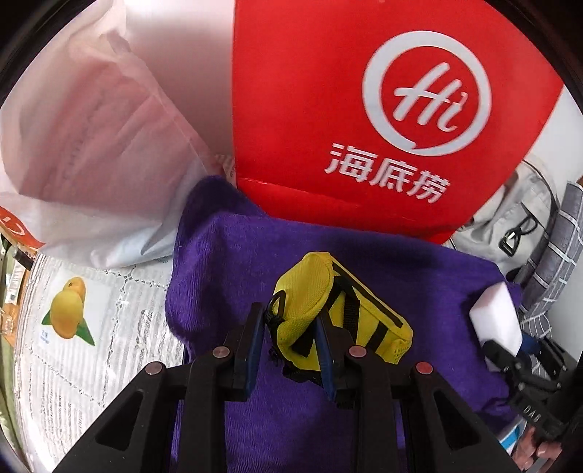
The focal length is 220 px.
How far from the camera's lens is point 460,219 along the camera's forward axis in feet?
0.540

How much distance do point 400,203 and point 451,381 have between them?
0.187 metres

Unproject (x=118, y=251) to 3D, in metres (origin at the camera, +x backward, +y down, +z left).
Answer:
(-0.135, -0.001, 0.129)

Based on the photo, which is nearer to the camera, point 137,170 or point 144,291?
point 137,170

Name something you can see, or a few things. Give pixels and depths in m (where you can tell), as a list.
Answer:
- purple towel (233, 262): 0.164 m
- yellow pouch (339, 320)

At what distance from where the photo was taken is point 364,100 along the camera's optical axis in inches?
3.82

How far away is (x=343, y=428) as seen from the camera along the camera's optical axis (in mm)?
129

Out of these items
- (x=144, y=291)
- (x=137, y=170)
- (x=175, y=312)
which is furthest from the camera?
(x=144, y=291)

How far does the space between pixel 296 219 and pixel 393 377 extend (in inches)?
5.92

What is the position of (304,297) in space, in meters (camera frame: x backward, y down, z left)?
(-0.111, 0.022, -0.008)

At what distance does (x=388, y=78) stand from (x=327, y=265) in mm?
109

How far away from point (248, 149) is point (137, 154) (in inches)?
2.95

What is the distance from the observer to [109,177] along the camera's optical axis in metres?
0.089

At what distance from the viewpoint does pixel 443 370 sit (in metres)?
0.159

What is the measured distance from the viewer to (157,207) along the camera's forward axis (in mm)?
136

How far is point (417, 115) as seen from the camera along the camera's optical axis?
0.096 metres

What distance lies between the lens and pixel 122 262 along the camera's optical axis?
145 mm

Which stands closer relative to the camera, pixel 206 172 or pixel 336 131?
pixel 336 131
